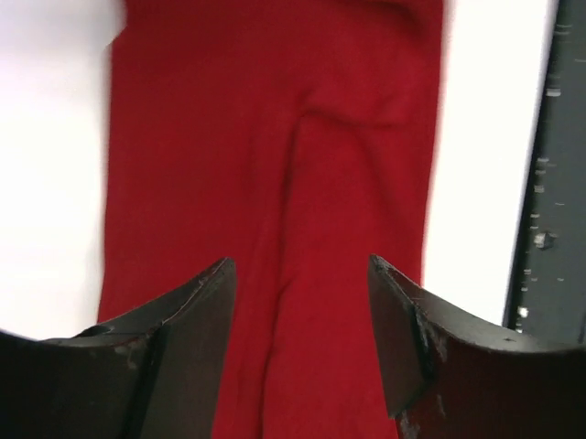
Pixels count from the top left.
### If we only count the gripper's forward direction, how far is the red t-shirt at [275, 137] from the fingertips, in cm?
13.2 centimetres.

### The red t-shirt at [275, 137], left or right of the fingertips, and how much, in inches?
0.7 inches left.

